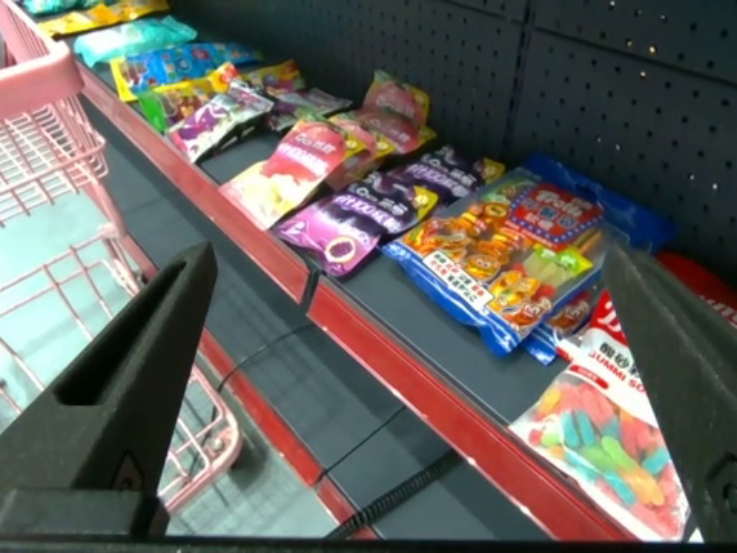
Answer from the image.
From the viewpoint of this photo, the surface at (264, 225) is 56.6 cm away.
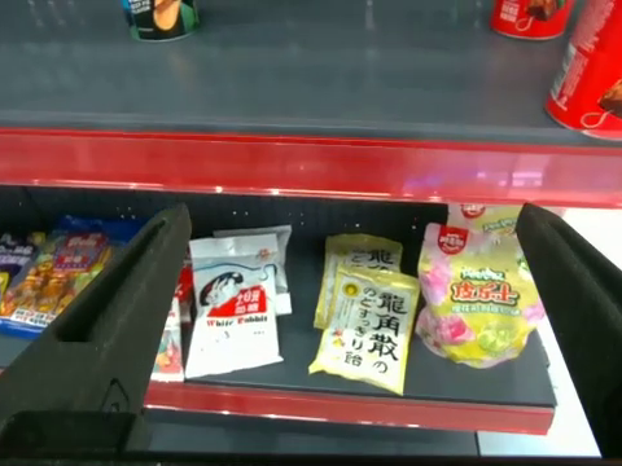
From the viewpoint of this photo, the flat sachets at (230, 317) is 63.0 cm away.
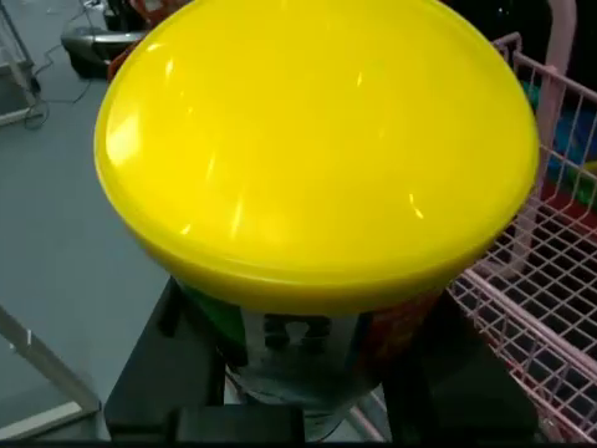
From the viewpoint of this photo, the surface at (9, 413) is 102.5 cm away.
